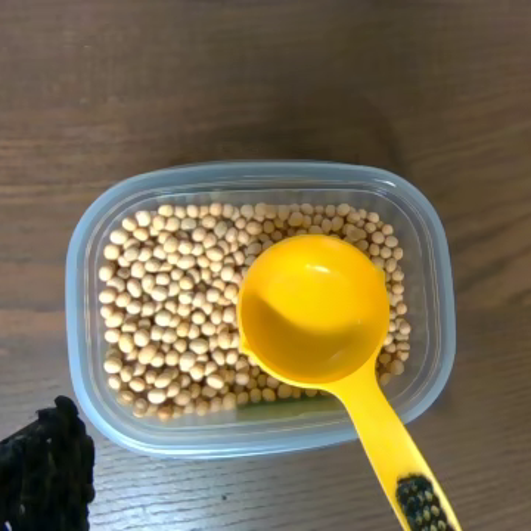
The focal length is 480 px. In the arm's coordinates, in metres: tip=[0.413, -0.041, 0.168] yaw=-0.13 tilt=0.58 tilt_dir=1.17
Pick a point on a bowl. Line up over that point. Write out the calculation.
Bowl: at (297, 425)
Where the gripper would land: (263, 374)
Error right in the picture ≈ 0.014 m
Error up in the picture ≈ -0.020 m
Picture right, in the arm's axes = (cos(yaw), sin(yaw)) = (cos(-0.13), sin(-0.13)) = (0.992, -0.130)
Picture up, in the arm's axes = (-sin(yaw), cos(yaw)) = (0.130, 0.992)
Move = error right × picture right + error up × picture up = 0.014 × (0.992, -0.130) + (-0.020) × (0.130, 0.992) = (0.011, -0.022) m
Target = tip + move = (0.413, -0.041) + (0.011, -0.022) = (0.424, -0.063) m
Length of the move = √(0.011² + (-0.022)²) = 0.025 m
Lined up before moving (within 0.02 m)? 0.025 ≥ 0.02, so no
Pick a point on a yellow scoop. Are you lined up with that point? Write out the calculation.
Yellow scoop: at (313, 294)
Where the gripper would land: (263, 374)
Error right in the picture ≈ 0.021 m
Error up in the picture ≈ 0.036 m
Picture right, in the arm's axes = (cos(yaw), sin(yaw)) = (cos(-0.13), sin(-0.13)) = (0.992, -0.130)
Picture up, in the arm's axes = (-sin(yaw), cos(yaw)) = (0.130, 0.992)
Move = error right × picture right + error up × picture up = 0.021 × (0.992, -0.130) + 0.036 × (0.130, 0.992) = (0.026, 0.033) m
Target = tip + move = (0.413, -0.041) + (0.026, 0.033) = (0.439, -0.008) m
Length of the move = √(0.026² + 0.033²) = 0.042 m
Lined up (within 0.02 m)? 0.042 ≥ 0.02, so no
